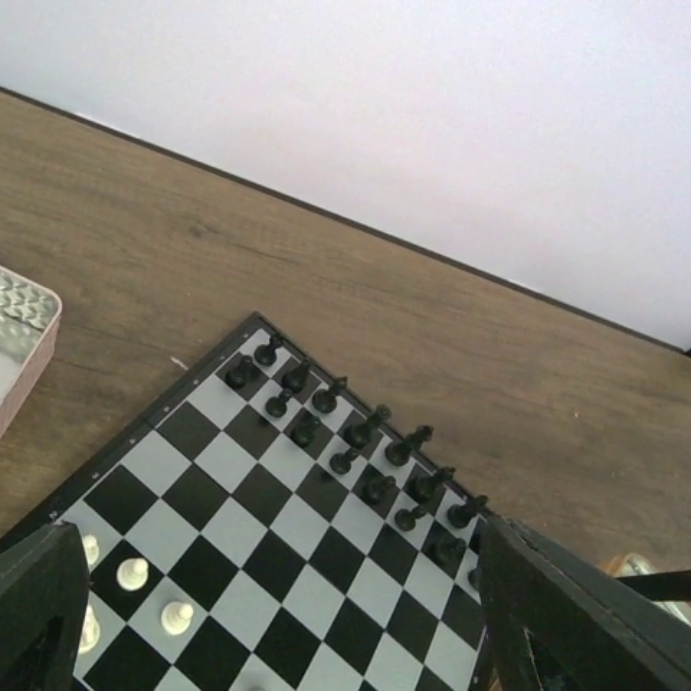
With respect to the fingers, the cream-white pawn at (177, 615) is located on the left.
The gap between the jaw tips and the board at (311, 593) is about 27.1 cm.
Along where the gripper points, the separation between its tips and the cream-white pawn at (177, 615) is 13.3 cm.
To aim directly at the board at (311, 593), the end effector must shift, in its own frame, down.
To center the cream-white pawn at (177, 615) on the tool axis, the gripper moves 5.4 cm left and 17.3 cm down.
